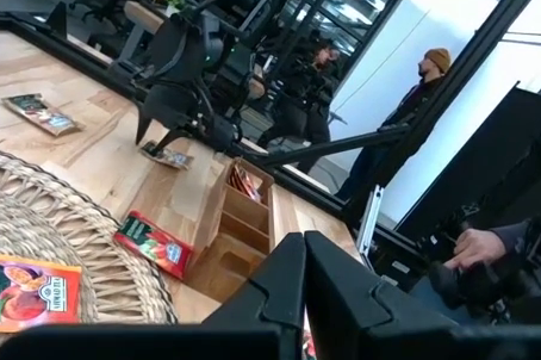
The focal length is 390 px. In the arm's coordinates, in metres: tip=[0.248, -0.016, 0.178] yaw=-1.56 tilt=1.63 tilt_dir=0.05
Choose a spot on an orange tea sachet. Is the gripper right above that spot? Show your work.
Orange tea sachet: at (12, 293)
Going straight down, the gripper lands: below the picture
Offset right in the picture ≈ -0.103 m
Offset up in the picture ≈ 0.116 m
Picture right, in the arm's axes = (cos(yaw), sin(yaw)) = (cos(-1.56), sin(-1.56)) = (0.011, -1.000)
Picture up, in the arm's axes = (-sin(yaw), cos(yaw)) = (1.000, 0.011)
Move = offset right · picture right + offset up · picture up = -0.103 · (0.011, -1.000) + 0.116 · (1.000, 0.011) = (0.115, 0.104) m
Target = tip + move = (0.248, -0.016) + (0.115, 0.104) = (0.363, 0.088) m
Length of the move = √(0.115² + 0.104²) = 0.155 m
Lined up (within 0.02 m)? 0.155 ≥ 0.02, so no
